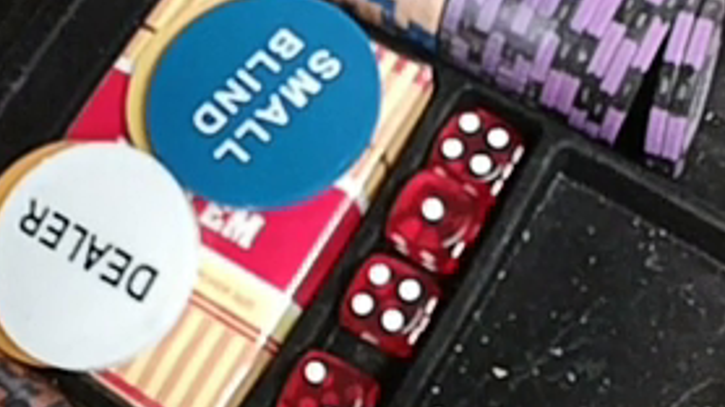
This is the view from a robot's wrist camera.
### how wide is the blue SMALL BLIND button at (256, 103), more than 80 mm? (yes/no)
No

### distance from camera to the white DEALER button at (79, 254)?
169 mm

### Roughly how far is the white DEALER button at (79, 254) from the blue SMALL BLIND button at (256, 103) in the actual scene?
47 mm

